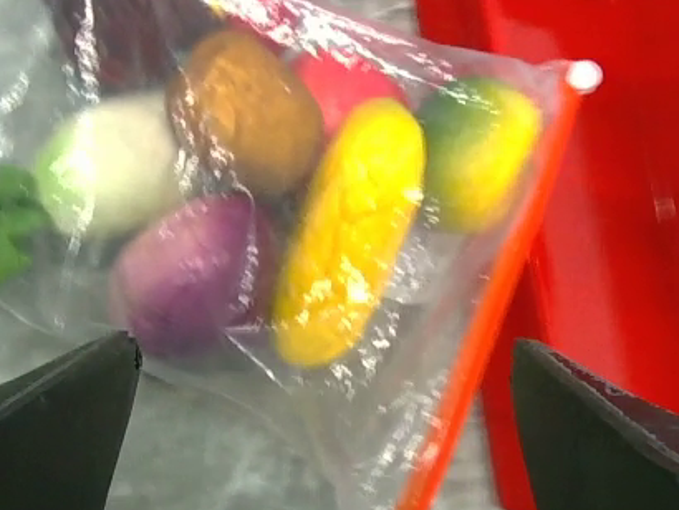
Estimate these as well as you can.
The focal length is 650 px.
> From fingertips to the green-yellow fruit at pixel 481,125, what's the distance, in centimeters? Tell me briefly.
Looks like 16.7 centimetres.
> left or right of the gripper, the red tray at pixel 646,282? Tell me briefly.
The answer is right.
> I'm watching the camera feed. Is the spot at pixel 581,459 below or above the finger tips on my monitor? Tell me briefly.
The spot at pixel 581,459 appears below the finger tips in the camera image.
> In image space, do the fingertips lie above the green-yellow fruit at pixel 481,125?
No.
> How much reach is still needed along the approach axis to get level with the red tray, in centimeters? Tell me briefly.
24.8 centimetres forward.
